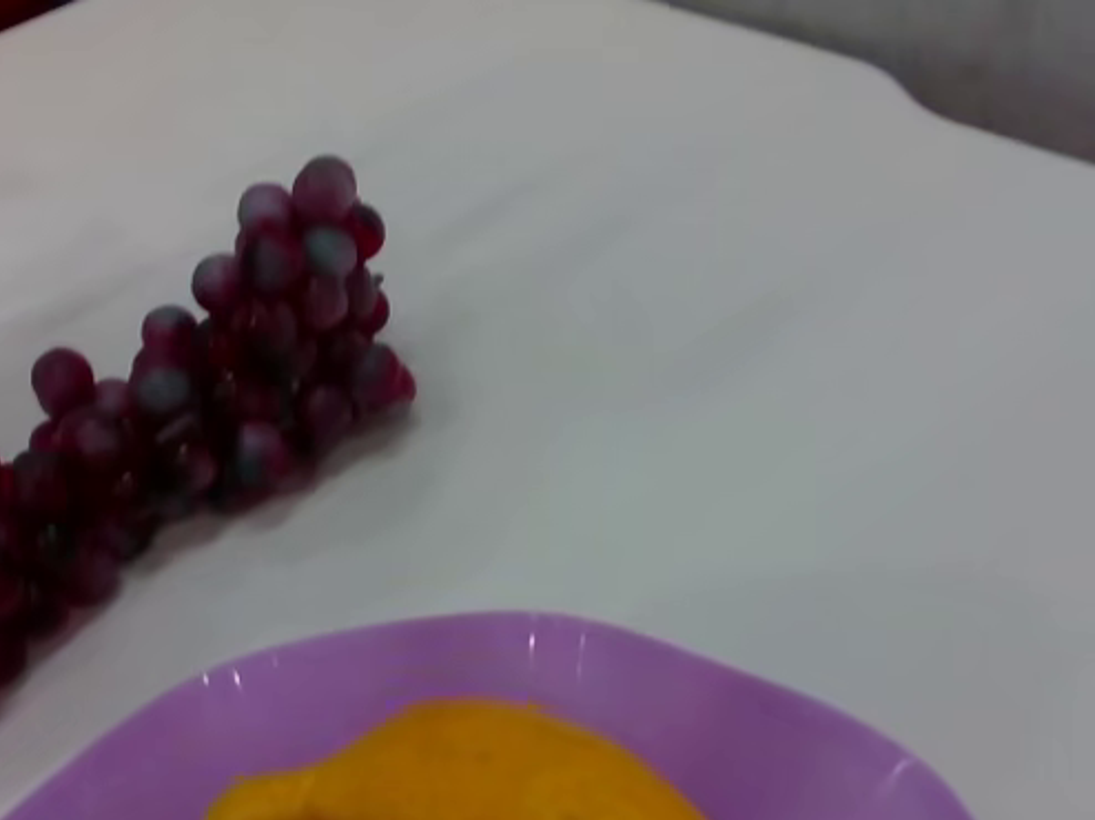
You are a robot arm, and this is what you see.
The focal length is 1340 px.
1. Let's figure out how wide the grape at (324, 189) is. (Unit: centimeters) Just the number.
1.9
